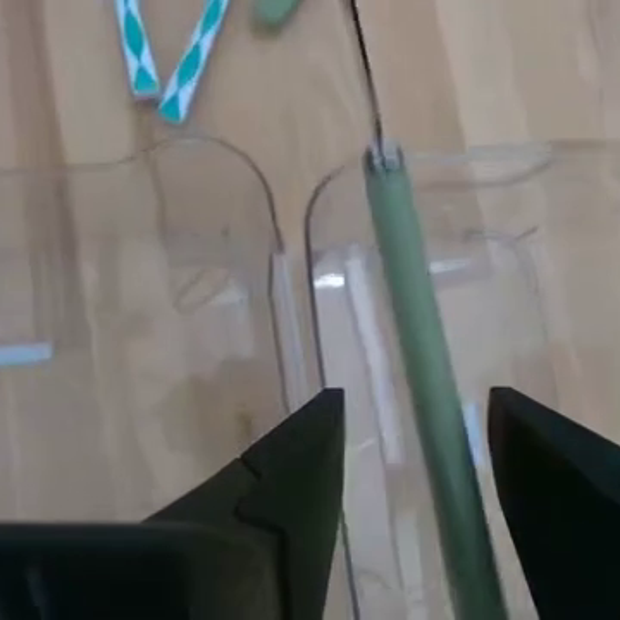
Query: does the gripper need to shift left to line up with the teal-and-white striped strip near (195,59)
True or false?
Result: True
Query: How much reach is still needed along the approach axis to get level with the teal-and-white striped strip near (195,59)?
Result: That'd be 9.8 in.
